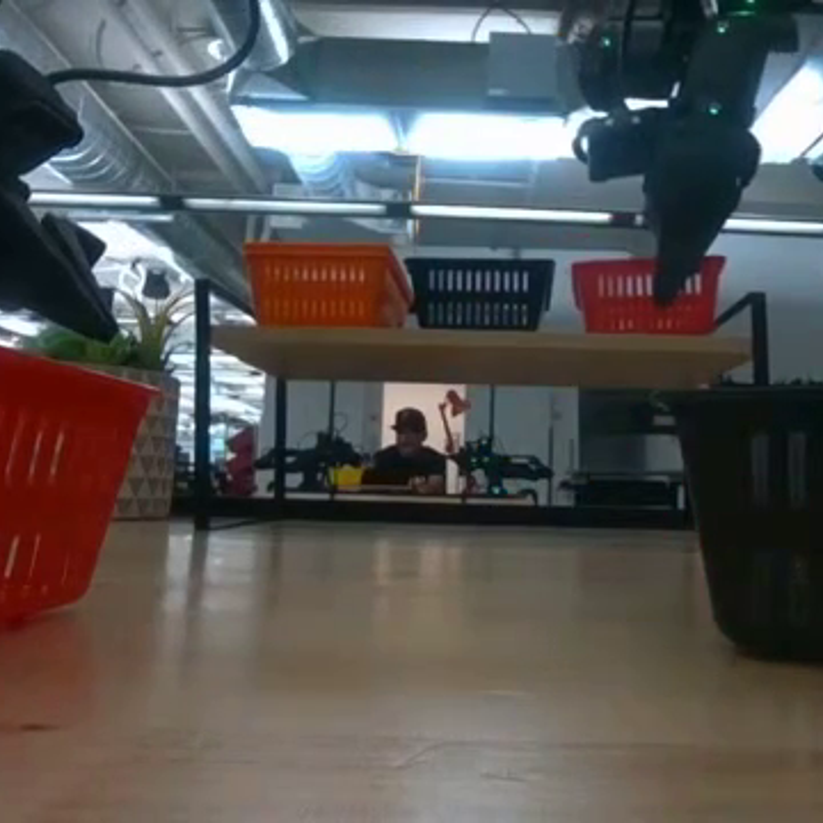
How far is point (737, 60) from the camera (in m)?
0.520
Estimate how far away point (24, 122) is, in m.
0.368
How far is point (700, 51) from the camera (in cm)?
52.9
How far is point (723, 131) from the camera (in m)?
0.454
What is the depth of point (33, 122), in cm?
37.2
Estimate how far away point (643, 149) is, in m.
0.529
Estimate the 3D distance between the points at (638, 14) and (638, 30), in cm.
3.1
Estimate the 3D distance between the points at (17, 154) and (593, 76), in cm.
39.8
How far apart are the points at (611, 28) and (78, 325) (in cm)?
43.4
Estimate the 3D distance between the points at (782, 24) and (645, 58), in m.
0.094
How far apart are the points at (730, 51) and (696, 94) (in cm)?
3.6
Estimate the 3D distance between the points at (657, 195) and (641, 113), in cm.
5.7
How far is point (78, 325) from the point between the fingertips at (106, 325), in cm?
1.3
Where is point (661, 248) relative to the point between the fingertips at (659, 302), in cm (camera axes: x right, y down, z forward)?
-0.1, -3.7, -1.3
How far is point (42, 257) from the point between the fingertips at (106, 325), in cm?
4.2
